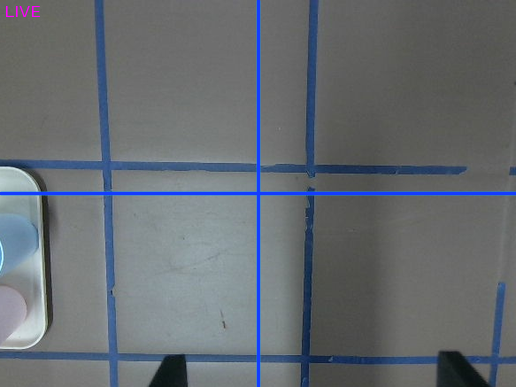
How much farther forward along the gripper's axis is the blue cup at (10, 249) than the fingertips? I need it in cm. 26.8
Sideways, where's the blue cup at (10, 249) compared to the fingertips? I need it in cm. left 29.6
